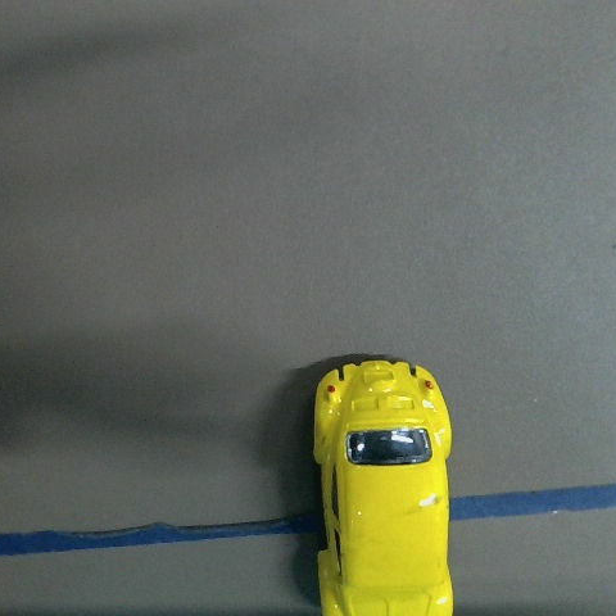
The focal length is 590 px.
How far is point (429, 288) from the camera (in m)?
0.210
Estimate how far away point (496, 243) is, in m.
0.205
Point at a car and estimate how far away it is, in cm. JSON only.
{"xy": [383, 443], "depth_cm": 18.9}
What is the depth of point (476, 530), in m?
0.228
